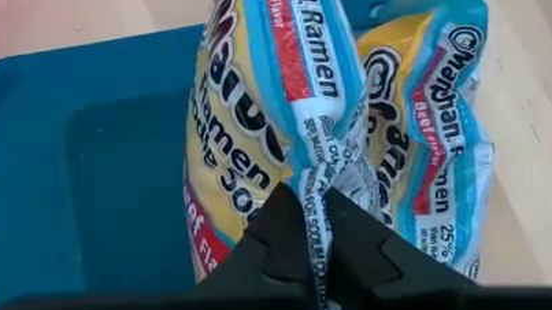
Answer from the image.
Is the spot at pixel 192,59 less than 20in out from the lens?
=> yes
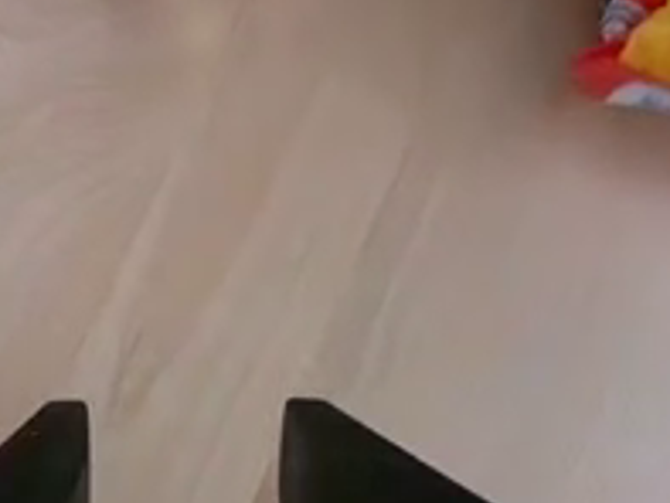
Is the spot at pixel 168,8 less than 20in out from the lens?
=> yes
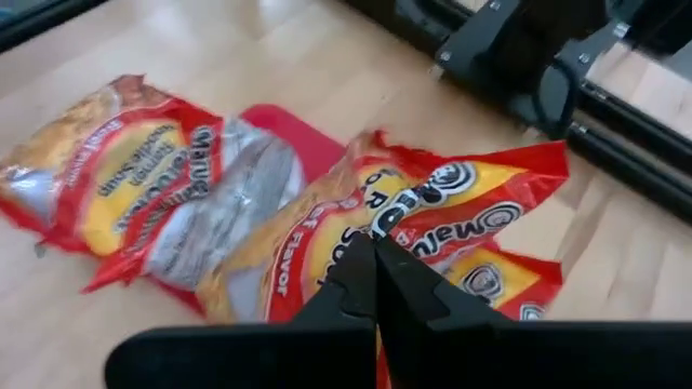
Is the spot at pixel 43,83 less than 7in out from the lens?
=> no
